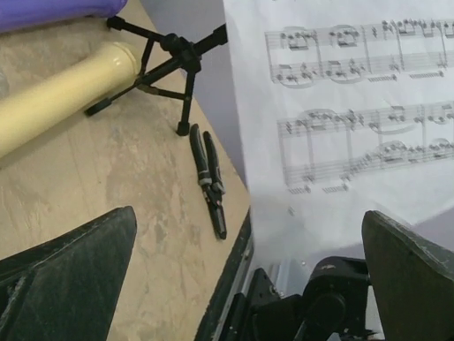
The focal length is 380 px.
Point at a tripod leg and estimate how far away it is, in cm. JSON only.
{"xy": [185, 125], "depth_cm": 49.9}
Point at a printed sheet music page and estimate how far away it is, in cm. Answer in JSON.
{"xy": [405, 41], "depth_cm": 17.9}
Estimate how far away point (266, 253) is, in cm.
17.3
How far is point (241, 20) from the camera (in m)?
0.17
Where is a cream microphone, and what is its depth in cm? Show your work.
Position in the image: (0, 127)
Edge pixels: (23, 91), (44, 131)
Size in the image = sqrt((44 - 23)^2 + (131 - 91)^2) = 45 px
Actual size ≈ 3.0 cm
Distance = focal length * actual size / size in the image = 380 * 3.0 / 45 = 25.3 cm
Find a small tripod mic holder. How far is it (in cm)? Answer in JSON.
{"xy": [185, 50], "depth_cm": 40.8}
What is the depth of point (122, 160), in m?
0.38
